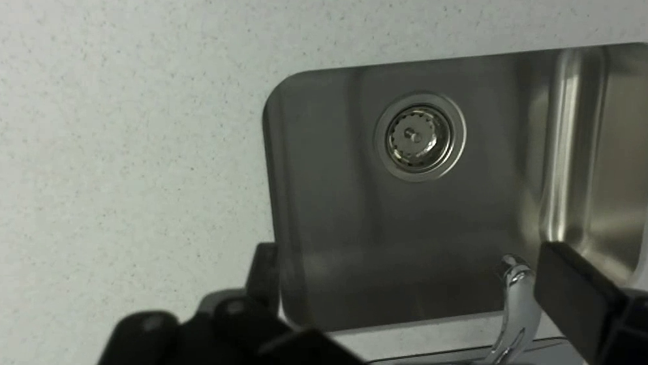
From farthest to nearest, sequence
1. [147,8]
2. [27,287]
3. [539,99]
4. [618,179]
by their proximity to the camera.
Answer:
1. [539,99]
2. [618,179]
3. [27,287]
4. [147,8]

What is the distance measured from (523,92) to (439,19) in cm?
23.1

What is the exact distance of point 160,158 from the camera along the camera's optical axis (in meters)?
0.411

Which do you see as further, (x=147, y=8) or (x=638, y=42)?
(x=638, y=42)

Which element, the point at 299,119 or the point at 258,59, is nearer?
the point at 258,59

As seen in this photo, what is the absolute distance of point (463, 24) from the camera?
1.334ft

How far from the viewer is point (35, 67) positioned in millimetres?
375

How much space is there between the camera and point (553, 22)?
1.365ft

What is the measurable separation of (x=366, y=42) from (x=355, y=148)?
202 millimetres

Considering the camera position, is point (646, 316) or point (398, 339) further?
point (398, 339)

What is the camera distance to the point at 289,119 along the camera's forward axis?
560mm

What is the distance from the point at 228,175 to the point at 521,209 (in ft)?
1.315

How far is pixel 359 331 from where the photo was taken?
49.6 centimetres

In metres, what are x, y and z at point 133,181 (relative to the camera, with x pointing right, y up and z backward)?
(-0.166, 0.001, -0.414)

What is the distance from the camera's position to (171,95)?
1.294ft

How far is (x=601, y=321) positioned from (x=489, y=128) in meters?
0.502

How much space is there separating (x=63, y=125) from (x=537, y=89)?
1.670 feet

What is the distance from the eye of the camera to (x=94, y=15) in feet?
1.209

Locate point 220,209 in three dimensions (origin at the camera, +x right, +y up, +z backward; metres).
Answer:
(-0.095, -0.025, -0.434)

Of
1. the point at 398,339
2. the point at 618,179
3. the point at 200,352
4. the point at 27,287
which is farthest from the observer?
the point at 618,179

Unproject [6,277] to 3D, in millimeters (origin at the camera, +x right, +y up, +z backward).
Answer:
(-288, -86, -426)

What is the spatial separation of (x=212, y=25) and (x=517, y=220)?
0.459 meters

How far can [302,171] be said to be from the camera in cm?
58.7
